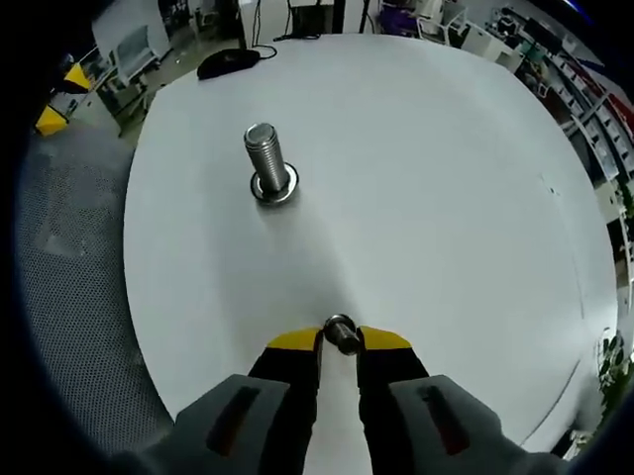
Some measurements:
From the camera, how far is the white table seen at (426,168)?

I'd estimate 177 millimeters.

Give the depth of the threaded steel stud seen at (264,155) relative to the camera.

Close to 109 millimeters.

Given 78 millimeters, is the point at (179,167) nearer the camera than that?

no

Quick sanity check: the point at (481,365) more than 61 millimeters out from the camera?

yes

